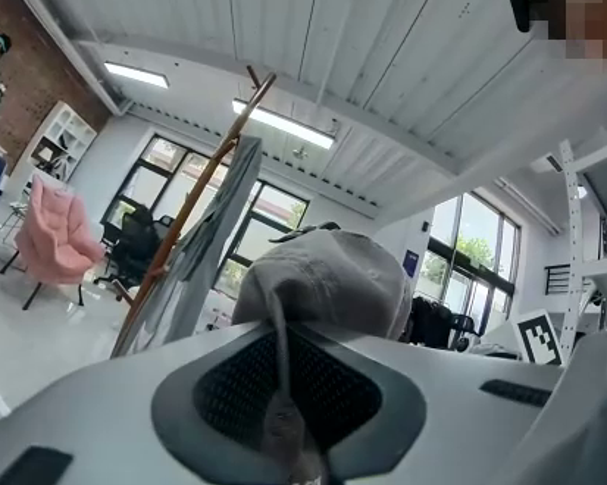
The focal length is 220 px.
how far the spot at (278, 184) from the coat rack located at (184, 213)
approximately 11.4 ft
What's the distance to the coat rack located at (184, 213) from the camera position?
approximately 1.9 ft
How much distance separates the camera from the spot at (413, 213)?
approximately 10.8 ft
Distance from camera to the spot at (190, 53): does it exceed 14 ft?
no
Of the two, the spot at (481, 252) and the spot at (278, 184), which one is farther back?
the spot at (481, 252)
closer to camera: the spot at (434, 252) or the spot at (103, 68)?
the spot at (103, 68)
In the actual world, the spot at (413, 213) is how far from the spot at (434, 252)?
approximately 6.3 ft
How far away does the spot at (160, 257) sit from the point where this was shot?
approximately 1.8 ft
